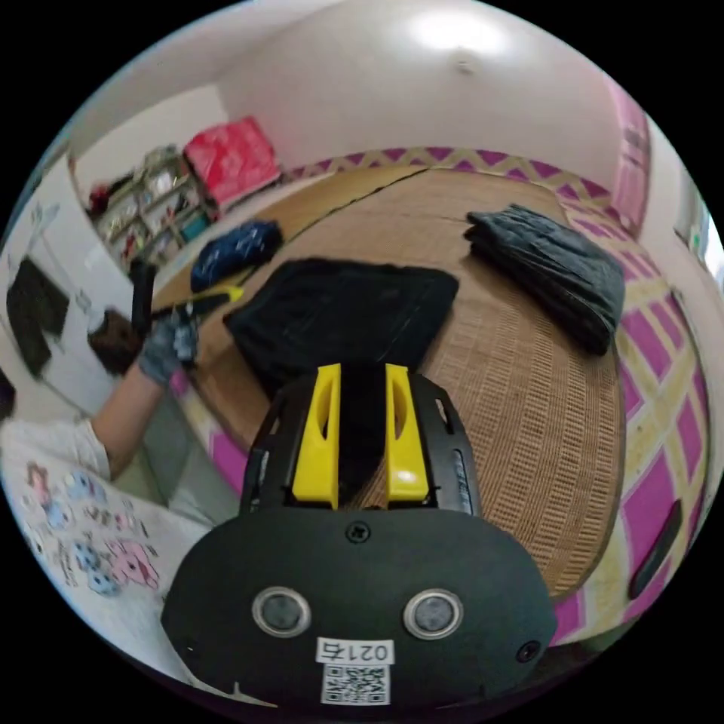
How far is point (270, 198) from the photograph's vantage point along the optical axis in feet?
4.890

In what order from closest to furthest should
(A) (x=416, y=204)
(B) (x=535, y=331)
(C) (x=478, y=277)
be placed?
(B) (x=535, y=331)
(C) (x=478, y=277)
(A) (x=416, y=204)

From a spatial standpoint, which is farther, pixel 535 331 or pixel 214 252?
pixel 214 252

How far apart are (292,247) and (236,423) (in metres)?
0.559

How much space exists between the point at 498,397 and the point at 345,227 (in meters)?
0.667

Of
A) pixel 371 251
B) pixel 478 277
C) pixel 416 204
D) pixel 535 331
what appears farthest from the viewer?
pixel 416 204

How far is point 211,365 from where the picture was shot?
1.289 ft

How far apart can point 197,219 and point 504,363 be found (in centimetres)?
315.2

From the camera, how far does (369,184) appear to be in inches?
37.97

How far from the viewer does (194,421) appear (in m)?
0.339

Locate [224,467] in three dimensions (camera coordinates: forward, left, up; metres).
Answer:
(0.284, 0.227, -0.160)

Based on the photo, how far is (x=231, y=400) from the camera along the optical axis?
13.22 inches

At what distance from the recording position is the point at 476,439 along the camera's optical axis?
22.0 cm

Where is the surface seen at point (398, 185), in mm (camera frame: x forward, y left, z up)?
(880, -185, 972)

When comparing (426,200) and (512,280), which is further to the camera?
(426,200)

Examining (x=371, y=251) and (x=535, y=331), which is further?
(x=371, y=251)

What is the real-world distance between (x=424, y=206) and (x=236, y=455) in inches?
36.20

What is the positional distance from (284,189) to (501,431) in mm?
2569

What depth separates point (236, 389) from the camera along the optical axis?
34.6 centimetres

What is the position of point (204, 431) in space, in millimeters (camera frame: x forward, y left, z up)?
(324, 297, -116)

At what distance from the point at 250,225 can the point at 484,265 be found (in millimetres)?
784

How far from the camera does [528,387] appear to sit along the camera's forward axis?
0.770 feet

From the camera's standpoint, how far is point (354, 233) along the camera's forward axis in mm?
573
